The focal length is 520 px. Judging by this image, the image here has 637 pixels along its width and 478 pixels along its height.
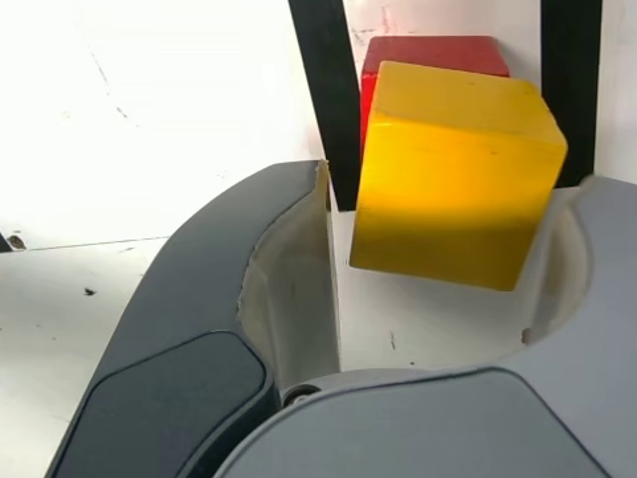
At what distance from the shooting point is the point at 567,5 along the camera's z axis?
0.157m

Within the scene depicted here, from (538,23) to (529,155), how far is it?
0.286ft

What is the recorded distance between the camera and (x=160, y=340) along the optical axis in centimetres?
7.7

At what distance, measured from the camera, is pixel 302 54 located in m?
0.179

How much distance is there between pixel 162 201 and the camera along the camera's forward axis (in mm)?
227

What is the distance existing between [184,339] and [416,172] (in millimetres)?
57

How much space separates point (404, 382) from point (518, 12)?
5.62 inches

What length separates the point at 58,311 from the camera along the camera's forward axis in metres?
0.281

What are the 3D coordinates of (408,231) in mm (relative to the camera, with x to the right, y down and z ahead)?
(20, -2, 113)

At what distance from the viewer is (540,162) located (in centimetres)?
9.9

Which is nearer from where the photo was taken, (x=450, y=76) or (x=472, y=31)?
(x=450, y=76)

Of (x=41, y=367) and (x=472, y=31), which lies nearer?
(x=472, y=31)

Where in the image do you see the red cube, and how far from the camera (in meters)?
[433,56], 0.155 meters

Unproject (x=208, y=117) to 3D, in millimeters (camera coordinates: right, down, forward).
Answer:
(-43, -47, 199)

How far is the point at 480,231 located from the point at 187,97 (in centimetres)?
13.2

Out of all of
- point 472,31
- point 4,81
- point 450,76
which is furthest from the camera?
point 4,81

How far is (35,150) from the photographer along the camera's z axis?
0.222 metres

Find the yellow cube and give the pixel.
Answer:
(458,175)

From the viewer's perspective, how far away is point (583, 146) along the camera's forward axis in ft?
0.597
